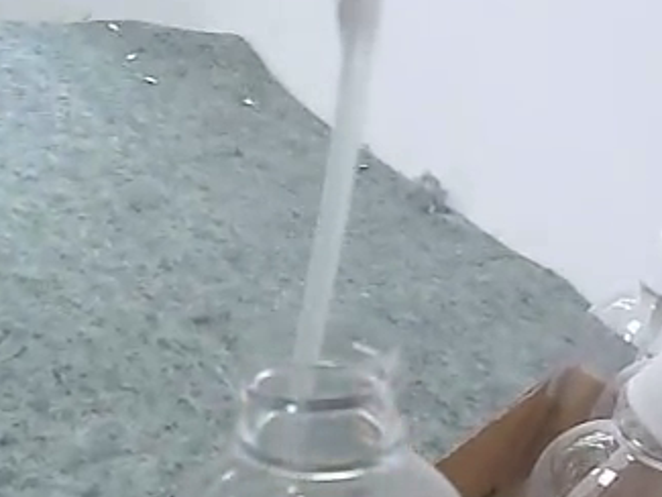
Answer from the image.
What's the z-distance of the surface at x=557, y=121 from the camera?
Looks like 18.9 in.
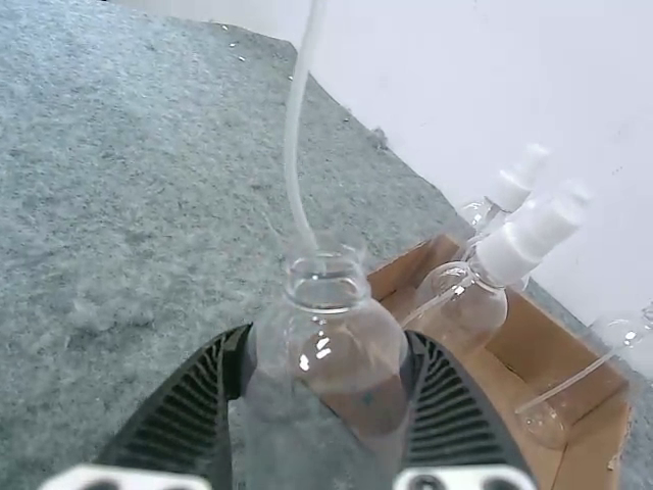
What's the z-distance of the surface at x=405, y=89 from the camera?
Looks like 19.3 in.
